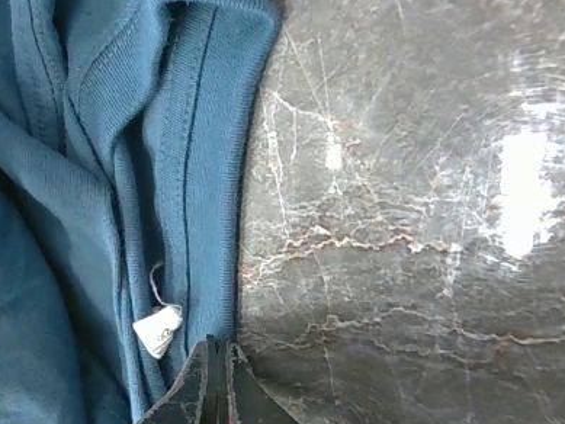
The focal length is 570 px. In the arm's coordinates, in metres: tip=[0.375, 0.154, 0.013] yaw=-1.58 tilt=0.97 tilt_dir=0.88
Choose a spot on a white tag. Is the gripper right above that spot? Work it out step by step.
White tag: at (154, 330)
Where the gripper would land: (233, 351)
Gap right in the picture ≈ -0.015 m
Gap up in the picture ≈ 0.006 m
Picture right, in the arm's axes = (cos(yaw), sin(yaw)) = (cos(-1.58), sin(-1.58)) = (-0.009, -1.000)
Picture up, in the arm's axes = (-sin(yaw), cos(yaw)) = (1.000, -0.009)
Move = gap right * picture right + gap up * picture up = -0.015 * (-0.009, -1.000) + 0.006 * (1.000, -0.009) = (0.006, 0.015) m
Goal = tip + move = (0.375, 0.154) + (0.006, 0.015) = (0.381, 0.169) m
Distance to move = sqrt(0.006^2 + 0.015^2) = 0.016 m
Lined up (within 0.02 m)? 0.016 < 0.02, so yes
